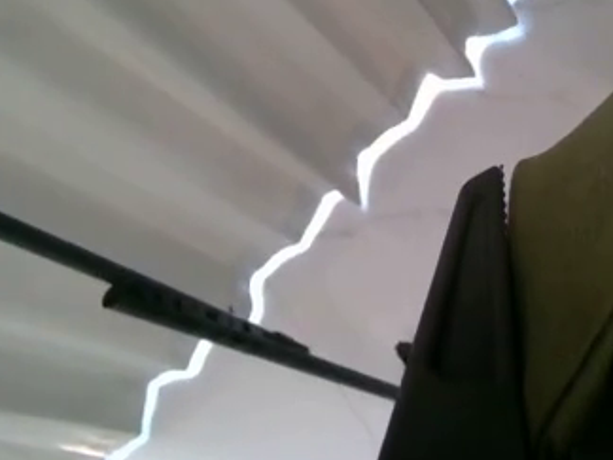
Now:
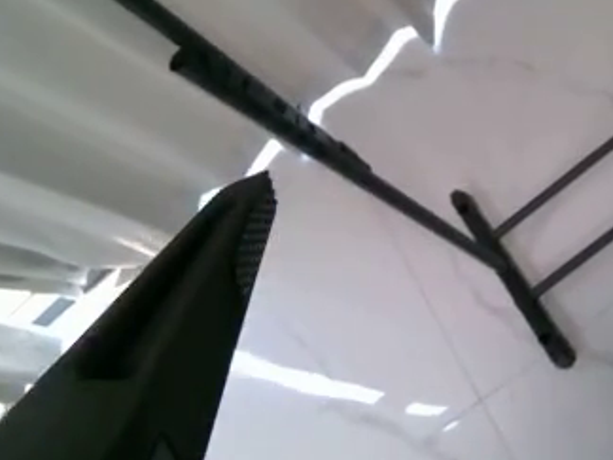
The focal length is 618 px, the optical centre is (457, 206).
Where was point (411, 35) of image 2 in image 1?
[338, 198]
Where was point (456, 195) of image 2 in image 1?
[401, 347]
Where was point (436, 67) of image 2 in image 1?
[366, 225]
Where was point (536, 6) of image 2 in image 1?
[450, 156]
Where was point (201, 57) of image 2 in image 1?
[133, 290]
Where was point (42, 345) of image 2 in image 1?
out of view
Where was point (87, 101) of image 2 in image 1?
[24, 313]
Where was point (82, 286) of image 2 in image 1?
out of view
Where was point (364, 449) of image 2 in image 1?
out of view
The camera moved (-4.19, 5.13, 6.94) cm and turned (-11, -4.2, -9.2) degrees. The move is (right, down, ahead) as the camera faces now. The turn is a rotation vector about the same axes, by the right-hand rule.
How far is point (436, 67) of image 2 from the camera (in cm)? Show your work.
Same point in image 1: (366, 225)
Lens distortion: small
Without the rotation = (366, 225) rotated by (11, 4.2, 9.2) degrees = (419, 95)
Parallax in y = 95 − 67 = 28 px
Pixels from centre = 95 − 206 = -111 px
Depth = (focal length × move down − pixels from centre × move ahead) / parallax = (618 × 5.13 − (-111) × 6.94) / 28 = (3170.34 − (-770.34)) / 28 = 3940.68 / 28 = 140.7 cm
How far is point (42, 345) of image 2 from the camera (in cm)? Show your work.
Same point in image 1: out of view, so can't triangulate
Depth by eye ≈ 157.5 cm
